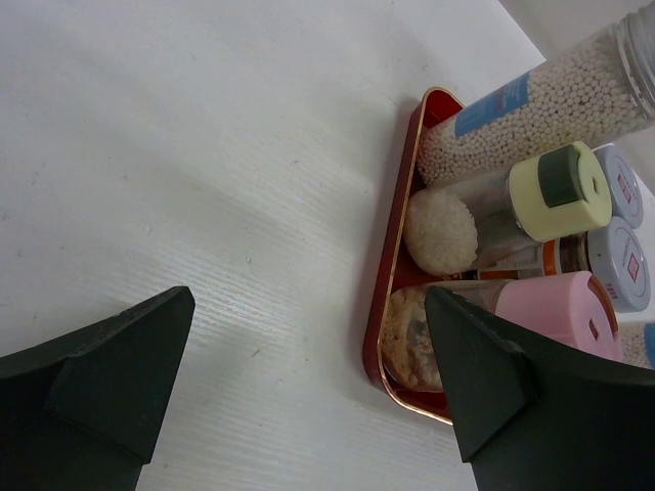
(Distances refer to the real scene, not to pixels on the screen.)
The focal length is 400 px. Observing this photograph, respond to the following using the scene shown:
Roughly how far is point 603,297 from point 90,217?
22.4cm

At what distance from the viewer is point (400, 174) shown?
28.0cm

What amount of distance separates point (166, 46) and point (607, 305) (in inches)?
9.60

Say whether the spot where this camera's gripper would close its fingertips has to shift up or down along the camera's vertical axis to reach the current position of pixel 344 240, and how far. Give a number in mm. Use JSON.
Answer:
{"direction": "up", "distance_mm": 23}

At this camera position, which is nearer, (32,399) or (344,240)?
(32,399)

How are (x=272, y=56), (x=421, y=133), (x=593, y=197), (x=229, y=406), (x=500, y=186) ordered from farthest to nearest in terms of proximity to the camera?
1. (x=421, y=133)
2. (x=272, y=56)
3. (x=500, y=186)
4. (x=593, y=197)
5. (x=229, y=406)

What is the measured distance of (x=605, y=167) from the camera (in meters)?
0.260

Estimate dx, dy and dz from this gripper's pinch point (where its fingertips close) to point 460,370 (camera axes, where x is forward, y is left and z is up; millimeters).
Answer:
(-37, -44, -17)

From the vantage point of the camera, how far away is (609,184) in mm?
257

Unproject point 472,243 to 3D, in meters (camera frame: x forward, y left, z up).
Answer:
(0.240, -0.092, 0.004)

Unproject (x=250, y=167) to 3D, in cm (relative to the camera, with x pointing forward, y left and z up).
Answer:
(21.3, 3.7, 4.5)

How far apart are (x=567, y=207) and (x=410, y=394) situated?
134 mm

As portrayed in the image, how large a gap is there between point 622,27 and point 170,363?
0.832 feet

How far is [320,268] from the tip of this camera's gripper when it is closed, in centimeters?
7.6

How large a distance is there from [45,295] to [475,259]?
0.224 m

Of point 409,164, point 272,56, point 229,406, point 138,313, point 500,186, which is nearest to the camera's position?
point 138,313

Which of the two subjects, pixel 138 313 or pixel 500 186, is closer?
pixel 138 313

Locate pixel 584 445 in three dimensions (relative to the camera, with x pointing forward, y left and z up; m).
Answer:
(0.061, -0.041, -0.030)

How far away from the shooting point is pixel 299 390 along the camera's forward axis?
0.657ft

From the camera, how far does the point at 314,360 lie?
21.0 centimetres

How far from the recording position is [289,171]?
0.748 feet

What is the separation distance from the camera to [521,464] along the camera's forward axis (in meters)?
0.079

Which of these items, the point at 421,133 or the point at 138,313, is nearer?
the point at 138,313

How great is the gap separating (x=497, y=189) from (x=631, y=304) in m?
0.110

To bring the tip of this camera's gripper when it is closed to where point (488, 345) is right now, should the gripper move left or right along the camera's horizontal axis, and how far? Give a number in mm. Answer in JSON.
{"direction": "right", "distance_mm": 44}

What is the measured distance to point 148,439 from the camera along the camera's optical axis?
11.5 centimetres

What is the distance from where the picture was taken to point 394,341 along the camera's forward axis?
0.231 metres
